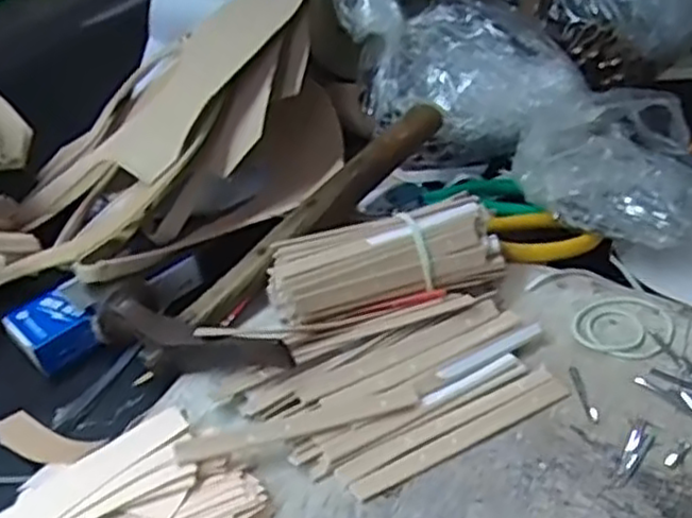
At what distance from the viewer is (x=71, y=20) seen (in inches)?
27.78

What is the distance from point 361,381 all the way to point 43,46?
51.6 centimetres

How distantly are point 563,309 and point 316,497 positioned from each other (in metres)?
0.16

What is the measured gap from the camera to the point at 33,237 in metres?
0.49

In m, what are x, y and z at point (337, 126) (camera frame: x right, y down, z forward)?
(-0.006, -0.095, 0.548)

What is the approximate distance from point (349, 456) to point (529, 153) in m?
0.22

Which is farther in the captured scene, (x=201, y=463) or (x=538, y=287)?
(x=538, y=287)

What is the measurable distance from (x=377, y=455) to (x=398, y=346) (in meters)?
0.06

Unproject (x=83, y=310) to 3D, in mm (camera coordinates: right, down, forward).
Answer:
(-145, 29, 429)

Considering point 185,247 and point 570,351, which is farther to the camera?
point 185,247

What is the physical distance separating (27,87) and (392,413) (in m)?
0.54

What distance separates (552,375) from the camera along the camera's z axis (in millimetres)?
355

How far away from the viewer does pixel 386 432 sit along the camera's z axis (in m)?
0.34

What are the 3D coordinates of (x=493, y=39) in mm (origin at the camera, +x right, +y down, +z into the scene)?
(98, -145, 498)

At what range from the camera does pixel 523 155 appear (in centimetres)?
45.1

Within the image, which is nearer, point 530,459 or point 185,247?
point 530,459

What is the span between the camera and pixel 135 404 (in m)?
0.41

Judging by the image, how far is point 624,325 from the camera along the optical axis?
0.38m

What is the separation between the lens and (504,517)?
306mm

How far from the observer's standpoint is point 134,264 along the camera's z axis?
434 mm

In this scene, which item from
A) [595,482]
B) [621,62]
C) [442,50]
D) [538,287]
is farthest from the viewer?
[621,62]

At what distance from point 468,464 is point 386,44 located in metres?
0.31

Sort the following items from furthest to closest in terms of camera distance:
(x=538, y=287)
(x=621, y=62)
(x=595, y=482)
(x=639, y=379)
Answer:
(x=621, y=62) → (x=538, y=287) → (x=639, y=379) → (x=595, y=482)
